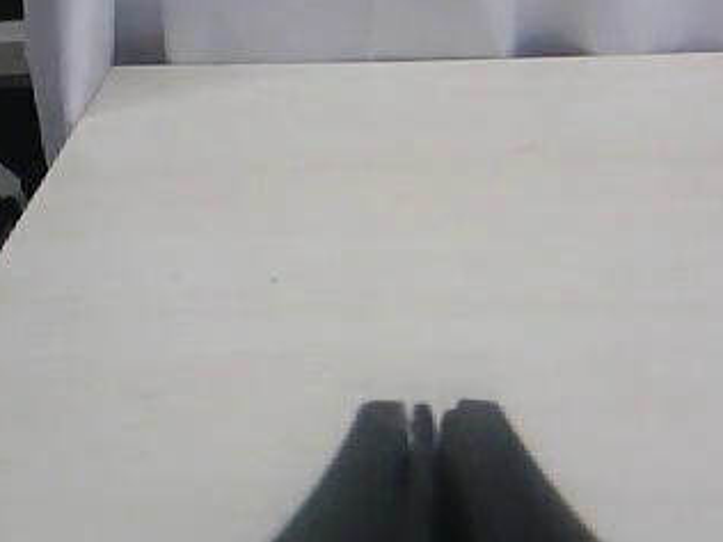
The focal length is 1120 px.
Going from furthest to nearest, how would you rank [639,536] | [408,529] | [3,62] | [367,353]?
[3,62] > [367,353] > [639,536] > [408,529]

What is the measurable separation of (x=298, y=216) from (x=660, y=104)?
0.783 ft

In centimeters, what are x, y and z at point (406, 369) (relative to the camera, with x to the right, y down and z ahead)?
(1.9, 4.2, 48.5)

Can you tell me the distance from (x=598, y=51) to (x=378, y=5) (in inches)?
5.84

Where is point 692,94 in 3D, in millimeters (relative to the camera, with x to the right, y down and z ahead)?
(204, -109, 680)

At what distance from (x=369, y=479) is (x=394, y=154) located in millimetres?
555

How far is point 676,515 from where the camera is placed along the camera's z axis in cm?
40.4

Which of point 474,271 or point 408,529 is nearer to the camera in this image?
point 408,529

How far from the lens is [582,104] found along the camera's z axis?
679mm

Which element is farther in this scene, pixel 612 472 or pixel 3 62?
pixel 3 62

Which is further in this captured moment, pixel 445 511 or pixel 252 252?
pixel 252 252

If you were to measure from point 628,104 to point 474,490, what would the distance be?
61.0 centimetres

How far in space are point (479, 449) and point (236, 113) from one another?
2.024 feet

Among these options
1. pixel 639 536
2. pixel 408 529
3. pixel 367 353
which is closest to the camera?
pixel 408 529

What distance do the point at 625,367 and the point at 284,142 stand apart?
27.5cm

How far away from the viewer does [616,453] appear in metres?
0.431

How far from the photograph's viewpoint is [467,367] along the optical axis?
0.483 m

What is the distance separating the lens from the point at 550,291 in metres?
0.523

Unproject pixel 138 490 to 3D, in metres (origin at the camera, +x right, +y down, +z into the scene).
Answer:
(-0.084, 0.083, 0.440)

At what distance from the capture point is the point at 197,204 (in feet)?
2.014

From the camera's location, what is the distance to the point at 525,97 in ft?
2.276

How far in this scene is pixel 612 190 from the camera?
593mm

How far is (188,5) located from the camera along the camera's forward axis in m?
0.738
